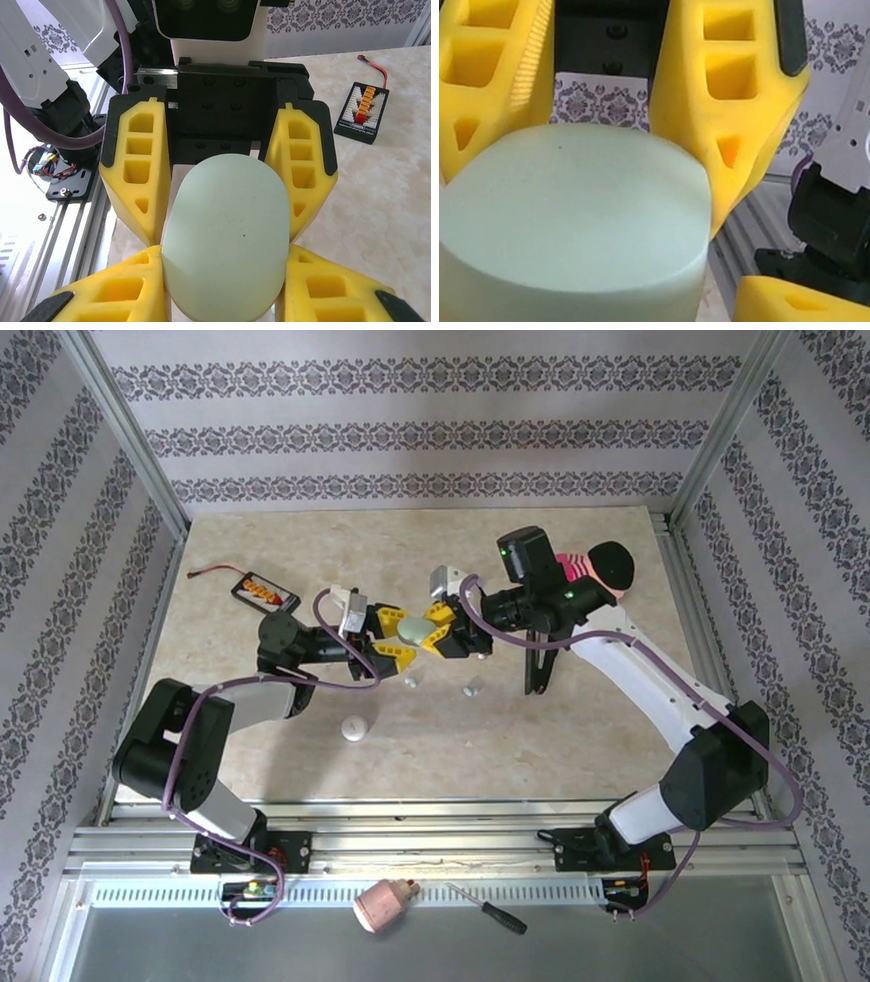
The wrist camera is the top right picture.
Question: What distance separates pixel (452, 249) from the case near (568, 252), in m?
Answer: roughly 0.014 meters

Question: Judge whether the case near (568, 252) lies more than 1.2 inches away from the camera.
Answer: yes

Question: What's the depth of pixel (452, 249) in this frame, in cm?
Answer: roughly 6.4 centimeters

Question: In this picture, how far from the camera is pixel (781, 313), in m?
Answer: roughly 0.080 meters

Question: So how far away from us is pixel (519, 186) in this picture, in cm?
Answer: roughly 7.3 centimeters

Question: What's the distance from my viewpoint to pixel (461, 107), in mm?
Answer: roughly 95 millimeters

